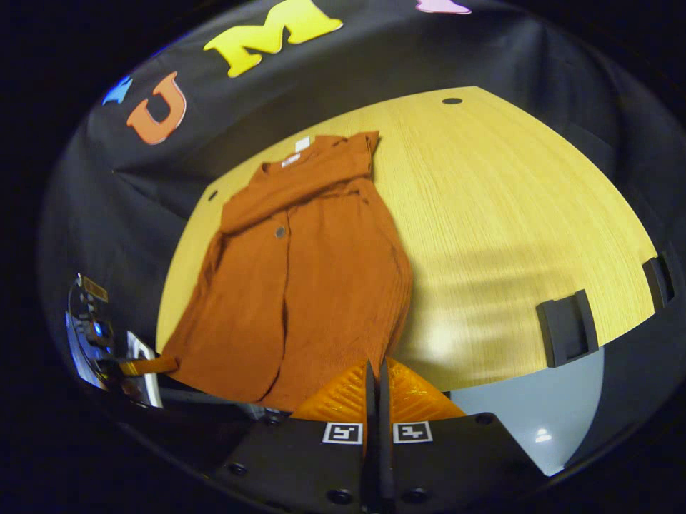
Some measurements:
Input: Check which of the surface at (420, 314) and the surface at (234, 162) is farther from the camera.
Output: The surface at (234, 162).
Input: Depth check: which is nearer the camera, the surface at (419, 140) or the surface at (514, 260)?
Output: The surface at (514, 260).
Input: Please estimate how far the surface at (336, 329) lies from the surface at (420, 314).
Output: 4 inches.
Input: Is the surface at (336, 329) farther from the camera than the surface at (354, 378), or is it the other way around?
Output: The surface at (336, 329).
